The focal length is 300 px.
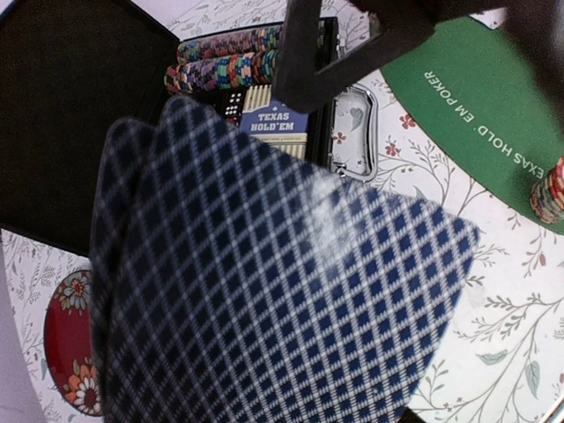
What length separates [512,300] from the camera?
0.179m

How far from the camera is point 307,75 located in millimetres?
91

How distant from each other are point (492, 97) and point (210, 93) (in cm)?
29.7

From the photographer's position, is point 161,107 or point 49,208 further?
point 161,107

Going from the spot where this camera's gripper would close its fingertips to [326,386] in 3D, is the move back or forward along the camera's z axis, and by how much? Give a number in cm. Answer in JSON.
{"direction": "back", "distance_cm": 4.6}

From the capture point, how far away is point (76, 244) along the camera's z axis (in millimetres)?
240

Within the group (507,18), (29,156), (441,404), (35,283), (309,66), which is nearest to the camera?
(309,66)

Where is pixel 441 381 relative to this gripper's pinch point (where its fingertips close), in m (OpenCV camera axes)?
(0.120, 0.077, 0.082)

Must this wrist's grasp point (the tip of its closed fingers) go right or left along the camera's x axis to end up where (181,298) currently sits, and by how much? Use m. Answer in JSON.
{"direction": "left", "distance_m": 0.017}

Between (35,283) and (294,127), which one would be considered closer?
(294,127)

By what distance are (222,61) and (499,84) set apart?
29.3 centimetres

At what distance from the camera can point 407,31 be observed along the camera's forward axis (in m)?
0.096

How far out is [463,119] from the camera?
0.237 m

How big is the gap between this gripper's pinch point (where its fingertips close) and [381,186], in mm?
184

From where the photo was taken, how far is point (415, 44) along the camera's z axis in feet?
0.326

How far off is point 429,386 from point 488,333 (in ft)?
0.198

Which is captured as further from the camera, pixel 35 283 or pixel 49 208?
pixel 35 283

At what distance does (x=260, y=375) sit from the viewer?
48 mm

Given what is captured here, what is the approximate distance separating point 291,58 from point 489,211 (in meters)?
0.214

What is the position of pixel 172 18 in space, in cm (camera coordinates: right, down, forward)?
(-19.0, -33.5, 43.8)

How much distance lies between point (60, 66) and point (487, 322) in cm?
44.6

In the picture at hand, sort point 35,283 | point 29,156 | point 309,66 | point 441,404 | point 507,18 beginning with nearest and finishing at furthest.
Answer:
point 309,66 → point 441,404 → point 29,156 → point 507,18 → point 35,283

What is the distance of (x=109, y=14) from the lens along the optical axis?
0.263 m

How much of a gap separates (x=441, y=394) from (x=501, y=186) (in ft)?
0.578

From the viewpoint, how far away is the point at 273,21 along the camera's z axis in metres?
0.357

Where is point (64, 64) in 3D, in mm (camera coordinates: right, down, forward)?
(-218, -145, 228)

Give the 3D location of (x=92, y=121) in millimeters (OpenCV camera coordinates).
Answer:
(-193, -89, 260)
